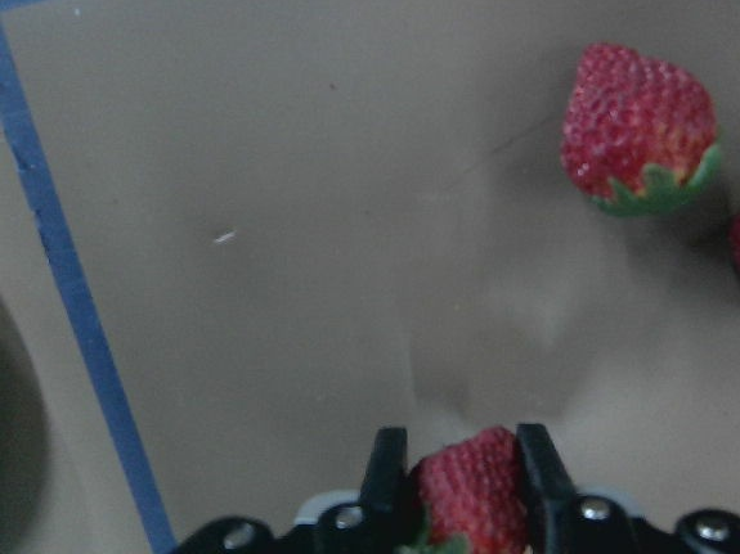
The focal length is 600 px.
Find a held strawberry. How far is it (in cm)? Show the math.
Position in the image: (475, 513)
Edge pixels: (417, 490), (518, 490)
Apparent size = 518 − 417 = 101 px
True size ≈ 2.3 cm
Distance = focal length × true size / apparent size = 600 × 2.3 / 101 = 13.7 cm
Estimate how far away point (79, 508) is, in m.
0.198
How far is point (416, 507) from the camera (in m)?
0.137
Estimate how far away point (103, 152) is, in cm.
16.0
